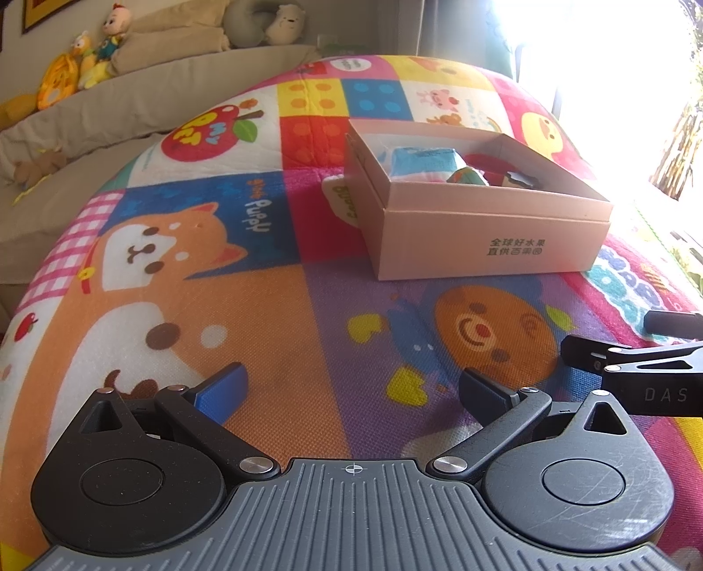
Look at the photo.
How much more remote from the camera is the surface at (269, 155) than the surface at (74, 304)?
194 mm
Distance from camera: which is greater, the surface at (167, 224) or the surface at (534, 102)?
The surface at (534, 102)
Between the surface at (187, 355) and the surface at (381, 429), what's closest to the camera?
The surface at (381, 429)
